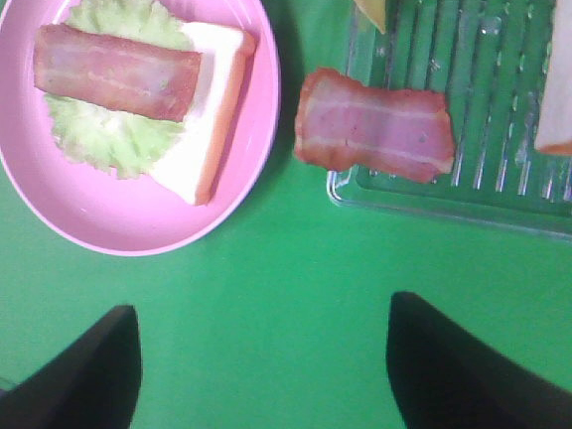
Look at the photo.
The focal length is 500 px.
Which way should the end effector shift to line up with the plate located at x=111, y=215, left or right? Tell me briefly.
Left, as far as I can tell.

Would a 10 centimetres advance of the TCP along its approach vector fall short of the plate located at x=111, y=215?
yes

